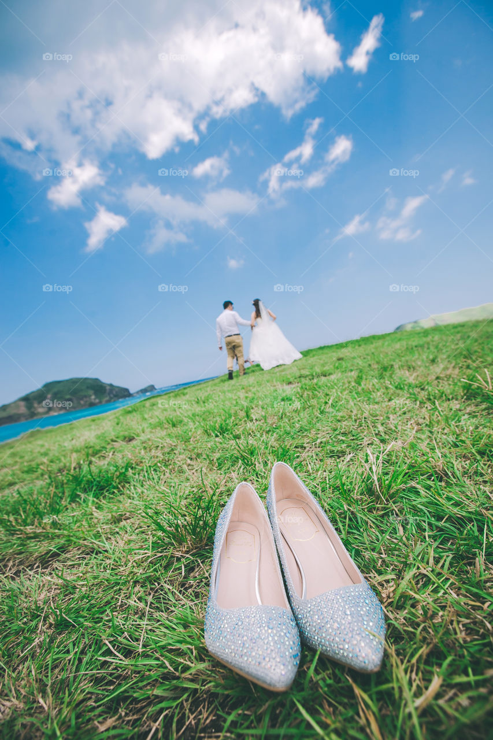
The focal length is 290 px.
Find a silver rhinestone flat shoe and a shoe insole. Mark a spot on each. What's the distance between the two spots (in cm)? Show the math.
Silver rhinestone flat shoe: at (323, 578), depth ≈ 27.4 cm
Shoe insole: at (310, 550), depth ≈ 29.5 cm
Gap across the image ≈ 1.5 cm
Depth gap = 29.5 - 27.4 = 2.1 cm
Straight-line distance = √(gap across the image² + depth gap²) = √(1.5² + 2.1²) = 2.6 cm
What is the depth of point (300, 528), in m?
0.32
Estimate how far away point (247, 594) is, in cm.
27.5
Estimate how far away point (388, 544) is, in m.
0.28
